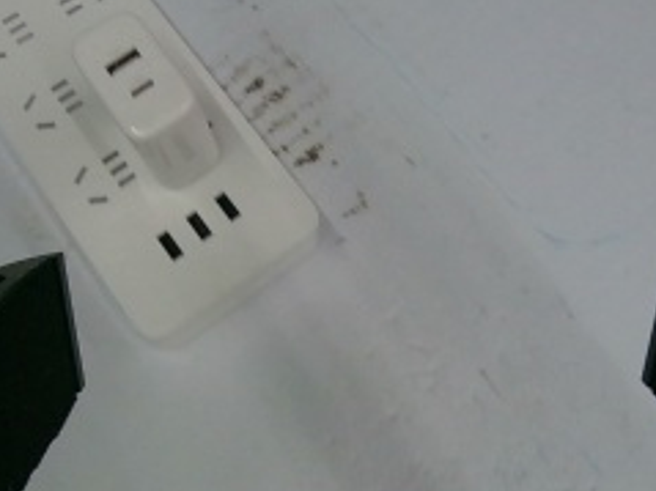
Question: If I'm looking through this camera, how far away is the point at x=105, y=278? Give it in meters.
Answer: roughly 0.229 meters

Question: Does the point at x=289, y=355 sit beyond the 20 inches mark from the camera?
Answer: no

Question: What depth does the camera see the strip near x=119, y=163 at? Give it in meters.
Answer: roughly 0.244 meters

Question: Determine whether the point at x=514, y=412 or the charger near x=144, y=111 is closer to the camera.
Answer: the charger near x=144, y=111

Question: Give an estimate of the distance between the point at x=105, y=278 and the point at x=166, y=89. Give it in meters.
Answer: roughly 0.076 meters

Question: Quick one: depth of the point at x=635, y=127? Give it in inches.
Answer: roughly 11.7 inches

